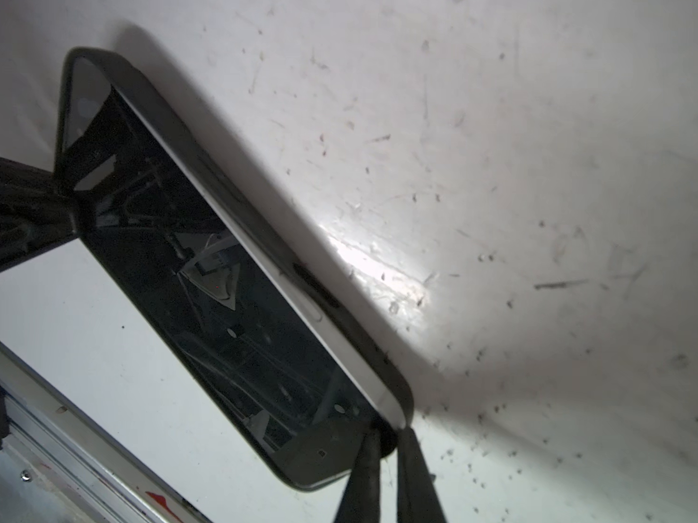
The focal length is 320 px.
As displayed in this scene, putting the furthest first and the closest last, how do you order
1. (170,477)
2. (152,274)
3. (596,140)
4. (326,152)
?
(170,477)
(152,274)
(326,152)
(596,140)

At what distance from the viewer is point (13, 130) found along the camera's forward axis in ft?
0.509

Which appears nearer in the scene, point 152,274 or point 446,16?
point 446,16

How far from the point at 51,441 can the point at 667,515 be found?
349 millimetres

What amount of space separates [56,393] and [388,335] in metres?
0.258

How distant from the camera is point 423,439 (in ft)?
0.348

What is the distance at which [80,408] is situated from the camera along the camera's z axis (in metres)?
0.238

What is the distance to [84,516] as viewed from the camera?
259mm

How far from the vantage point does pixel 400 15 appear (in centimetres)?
7.1

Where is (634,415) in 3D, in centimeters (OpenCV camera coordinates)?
(7.3, 3.7, 7.3)

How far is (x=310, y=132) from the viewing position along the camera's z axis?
8.9cm

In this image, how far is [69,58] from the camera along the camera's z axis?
108 millimetres

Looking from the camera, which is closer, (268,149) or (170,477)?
(268,149)

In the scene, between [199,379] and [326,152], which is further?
[199,379]

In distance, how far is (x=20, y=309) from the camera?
0.209 m

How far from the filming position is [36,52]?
0.132m

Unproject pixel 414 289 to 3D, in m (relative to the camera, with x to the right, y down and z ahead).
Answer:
(0.019, 0.007, 0.090)

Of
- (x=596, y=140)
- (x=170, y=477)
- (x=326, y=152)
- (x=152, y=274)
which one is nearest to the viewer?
(x=596, y=140)

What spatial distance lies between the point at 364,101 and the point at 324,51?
1.5 cm

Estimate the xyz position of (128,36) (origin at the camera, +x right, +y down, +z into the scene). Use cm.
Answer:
(-6.7, -6.6, 10.9)

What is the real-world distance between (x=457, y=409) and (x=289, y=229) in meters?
0.075

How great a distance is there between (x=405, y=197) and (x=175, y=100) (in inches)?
3.14

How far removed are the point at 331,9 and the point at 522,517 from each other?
5.84 inches
